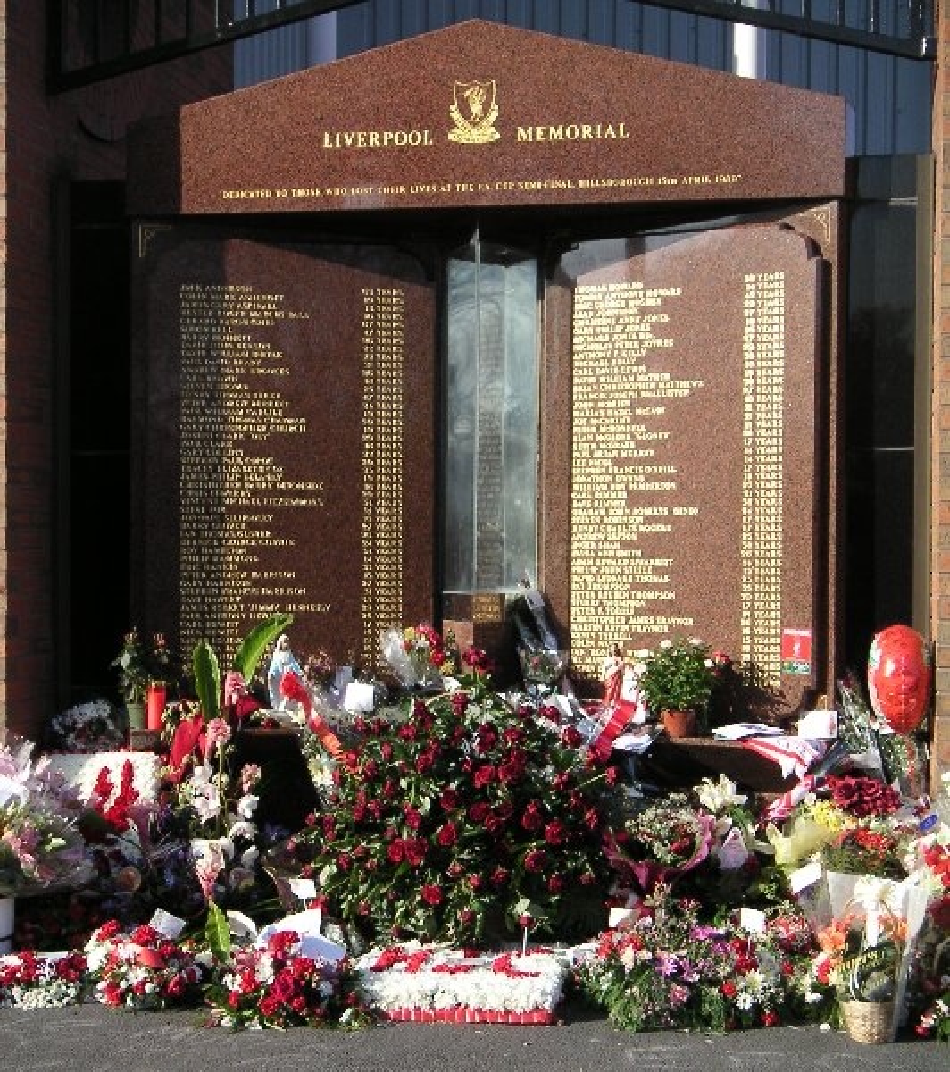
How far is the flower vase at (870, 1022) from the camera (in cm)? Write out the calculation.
Edges: (842, 1022), (893, 1022)
Physical size ≈ 18.4 cm
Apparent size = 893 - 842 = 51 px
Focal length ≈ 1550 px
Distance = focal length × physical size / apparent size = 1550 × 18.4 / 51 = 559.2 cm
